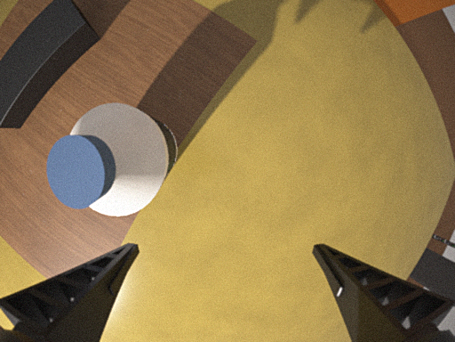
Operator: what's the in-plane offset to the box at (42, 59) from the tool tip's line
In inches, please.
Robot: Slide 7.4 inches left and 5.2 inches up.
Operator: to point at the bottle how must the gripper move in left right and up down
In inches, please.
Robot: Move 2.0 inches left and 1.6 inches up to align with the bottle.
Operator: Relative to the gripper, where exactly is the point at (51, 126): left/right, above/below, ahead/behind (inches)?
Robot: 8.1 inches left, 2.4 inches up and 4.5 inches forward from the fingertips.
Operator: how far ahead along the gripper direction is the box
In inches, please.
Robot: 3.1 inches ahead.
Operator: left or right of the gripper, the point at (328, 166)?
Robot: Pretty sure it's right.
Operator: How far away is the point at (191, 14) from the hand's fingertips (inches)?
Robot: About 9.5 inches.
